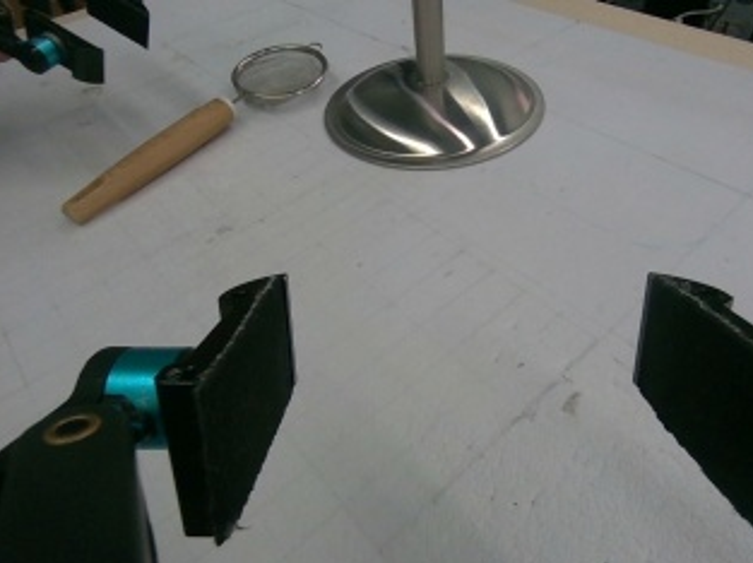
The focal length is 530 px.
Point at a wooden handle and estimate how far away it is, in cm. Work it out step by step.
Pixel: (203, 123)
Endpoints: (66, 216), (230, 106)
Apparent size = √((230 − 66)² + (216 − 106)²) = 197 px
Physical size ≈ 12.2 cm
Depth = focal length × physical size ÷ apparent size = 530 × 12.2 ÷ 197 = 32.8 cm
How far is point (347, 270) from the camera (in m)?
0.259
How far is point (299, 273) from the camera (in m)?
0.261
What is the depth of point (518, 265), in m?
0.251
